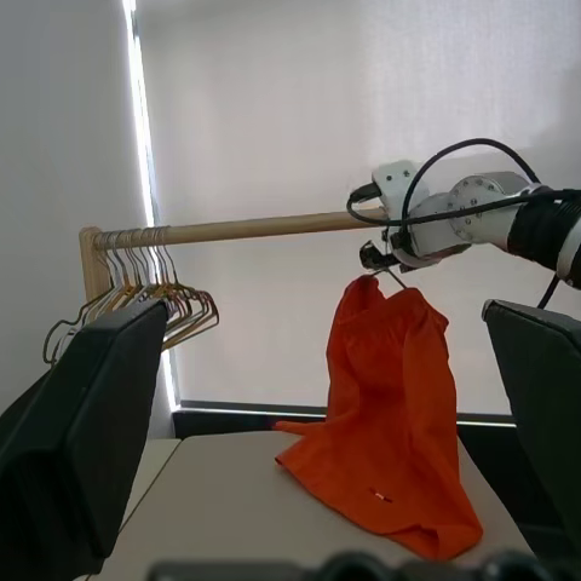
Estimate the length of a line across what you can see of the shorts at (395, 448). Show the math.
Real size ≈ 21.6 cm
Edge pixels: (356, 525), (447, 346)
Apparent size = √((447 - 356)² + (525 - 346)²) = 201 px
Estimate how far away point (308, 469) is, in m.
0.584
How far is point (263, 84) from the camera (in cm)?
123.0
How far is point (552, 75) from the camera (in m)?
1.052
